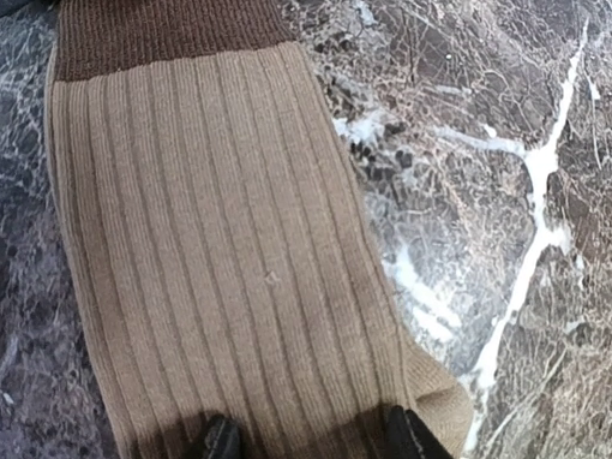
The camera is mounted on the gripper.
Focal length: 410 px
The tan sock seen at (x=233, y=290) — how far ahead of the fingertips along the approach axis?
Still 2.1cm.

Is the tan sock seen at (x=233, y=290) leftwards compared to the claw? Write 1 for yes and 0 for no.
1

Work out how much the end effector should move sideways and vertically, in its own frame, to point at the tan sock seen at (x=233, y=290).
Shift 2.0cm to the left and 2.8cm up.

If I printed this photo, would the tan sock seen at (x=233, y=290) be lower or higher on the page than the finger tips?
In the photo, the tan sock seen at (x=233, y=290) appears higher than the finger tips.

